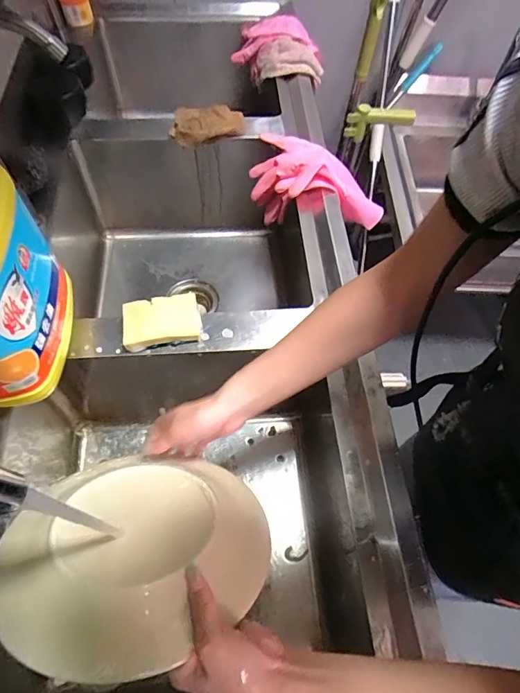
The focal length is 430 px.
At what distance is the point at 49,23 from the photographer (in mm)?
1011

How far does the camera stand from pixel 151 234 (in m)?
1.04

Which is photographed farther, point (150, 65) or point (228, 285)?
point (150, 65)

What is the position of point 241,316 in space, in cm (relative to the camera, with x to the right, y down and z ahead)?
(-2.7, -4.5, 64.2)

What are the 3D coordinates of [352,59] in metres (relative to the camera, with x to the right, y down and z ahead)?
(0.286, -0.889, 1.344)

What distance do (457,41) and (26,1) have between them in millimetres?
1130

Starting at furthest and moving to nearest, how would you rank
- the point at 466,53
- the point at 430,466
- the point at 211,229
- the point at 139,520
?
the point at 466,53
the point at 211,229
the point at 430,466
the point at 139,520

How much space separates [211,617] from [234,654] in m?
0.03

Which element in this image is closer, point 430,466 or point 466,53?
point 430,466

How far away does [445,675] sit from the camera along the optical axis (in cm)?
31.9

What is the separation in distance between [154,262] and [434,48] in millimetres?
999

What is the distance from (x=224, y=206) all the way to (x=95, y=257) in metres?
0.34

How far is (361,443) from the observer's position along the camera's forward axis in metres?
0.54

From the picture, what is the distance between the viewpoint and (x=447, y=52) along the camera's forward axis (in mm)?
1266

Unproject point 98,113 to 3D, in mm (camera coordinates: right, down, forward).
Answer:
(-505, -728, 1356)

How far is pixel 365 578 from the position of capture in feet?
1.59

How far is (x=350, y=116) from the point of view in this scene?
908mm

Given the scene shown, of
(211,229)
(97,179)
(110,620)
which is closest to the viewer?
(110,620)

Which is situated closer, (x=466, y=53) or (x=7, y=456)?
(x=7, y=456)

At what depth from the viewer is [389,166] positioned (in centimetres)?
111.6

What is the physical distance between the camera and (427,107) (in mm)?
1329

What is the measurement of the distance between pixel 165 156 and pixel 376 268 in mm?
651

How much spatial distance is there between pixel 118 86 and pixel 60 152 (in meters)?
0.48
